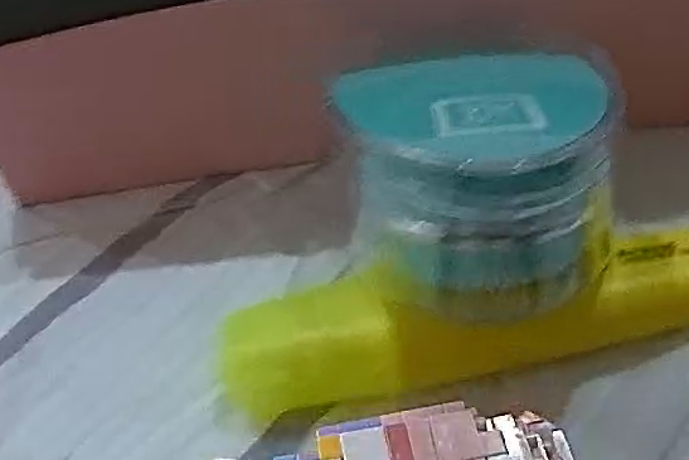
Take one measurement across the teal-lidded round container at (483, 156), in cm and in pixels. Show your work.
Actual size ≈ 3.9 cm
Edge pixels: (361, 200), (610, 175)
Apparent size = √((610 - 361)² + (200 - 175)²) = 250 px
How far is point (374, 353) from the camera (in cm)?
12.8
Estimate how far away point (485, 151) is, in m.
0.110
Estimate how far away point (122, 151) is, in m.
0.165
